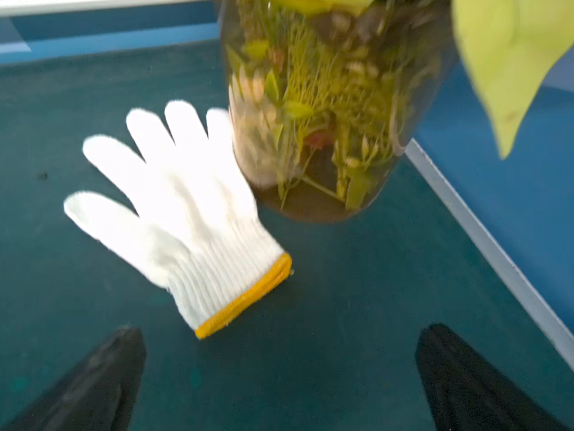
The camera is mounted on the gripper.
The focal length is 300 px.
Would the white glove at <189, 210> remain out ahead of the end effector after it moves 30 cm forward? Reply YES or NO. NO
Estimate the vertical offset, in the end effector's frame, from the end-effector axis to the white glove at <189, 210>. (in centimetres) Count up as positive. -3.9
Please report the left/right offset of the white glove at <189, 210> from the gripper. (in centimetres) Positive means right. -7.4
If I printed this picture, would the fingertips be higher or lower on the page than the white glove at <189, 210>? lower
